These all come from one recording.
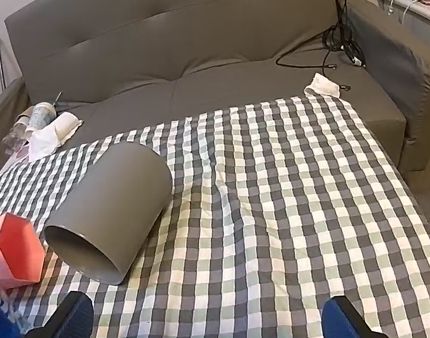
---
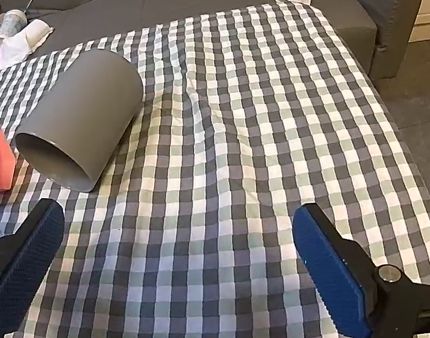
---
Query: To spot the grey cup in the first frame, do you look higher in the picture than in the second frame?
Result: no
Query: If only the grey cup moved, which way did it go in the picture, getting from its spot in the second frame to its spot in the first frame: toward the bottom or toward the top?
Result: toward the bottom
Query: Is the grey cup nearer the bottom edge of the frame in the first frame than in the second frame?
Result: yes
